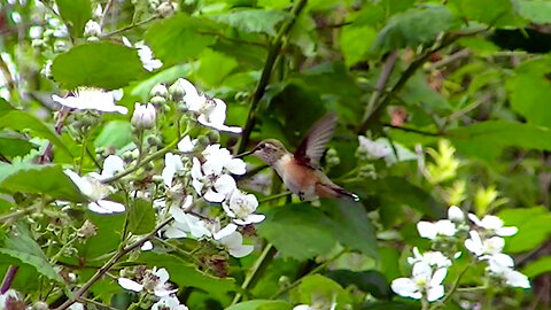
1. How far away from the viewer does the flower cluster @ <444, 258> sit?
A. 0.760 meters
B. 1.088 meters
A
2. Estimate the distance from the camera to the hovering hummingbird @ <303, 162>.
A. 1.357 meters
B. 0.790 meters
B
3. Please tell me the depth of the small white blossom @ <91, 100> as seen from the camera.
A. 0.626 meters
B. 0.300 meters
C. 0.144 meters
A
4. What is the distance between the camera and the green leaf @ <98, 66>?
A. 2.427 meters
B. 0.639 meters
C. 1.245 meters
B
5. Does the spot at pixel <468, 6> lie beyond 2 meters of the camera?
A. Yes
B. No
B
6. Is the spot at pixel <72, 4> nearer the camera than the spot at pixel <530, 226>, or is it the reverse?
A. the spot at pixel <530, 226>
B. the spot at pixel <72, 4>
B
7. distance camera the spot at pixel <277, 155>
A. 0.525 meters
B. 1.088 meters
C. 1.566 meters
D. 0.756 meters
D
